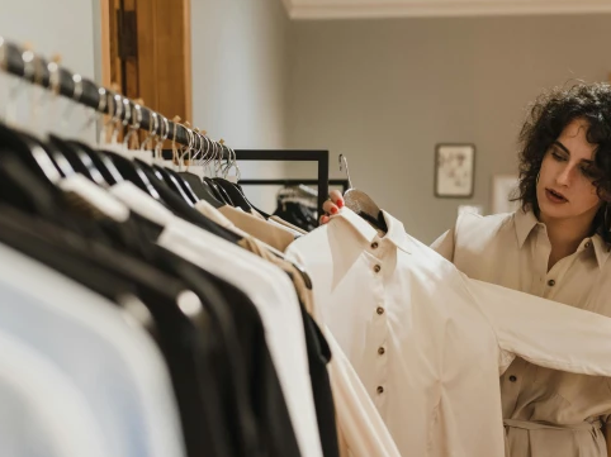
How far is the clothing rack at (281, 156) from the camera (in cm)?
156.2
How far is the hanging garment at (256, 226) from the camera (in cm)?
94.1
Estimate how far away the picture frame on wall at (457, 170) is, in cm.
365.8
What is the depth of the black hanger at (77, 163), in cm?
64.2
